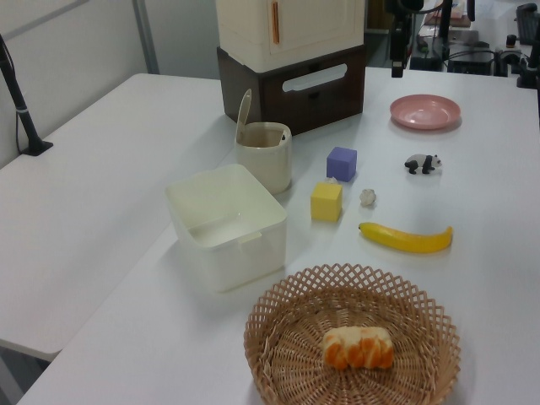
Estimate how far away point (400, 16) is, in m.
0.943
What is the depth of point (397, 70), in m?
0.997
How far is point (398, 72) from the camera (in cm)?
99.9
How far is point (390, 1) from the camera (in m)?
0.939
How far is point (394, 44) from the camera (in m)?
0.948
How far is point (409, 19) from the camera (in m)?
0.986
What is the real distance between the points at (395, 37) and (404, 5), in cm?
5.7
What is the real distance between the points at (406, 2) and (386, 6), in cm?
4.1
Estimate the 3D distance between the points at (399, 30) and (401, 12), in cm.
3.7
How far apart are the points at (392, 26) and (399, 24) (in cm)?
2.4
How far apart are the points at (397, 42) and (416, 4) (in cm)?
7.2
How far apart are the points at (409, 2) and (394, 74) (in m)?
0.136
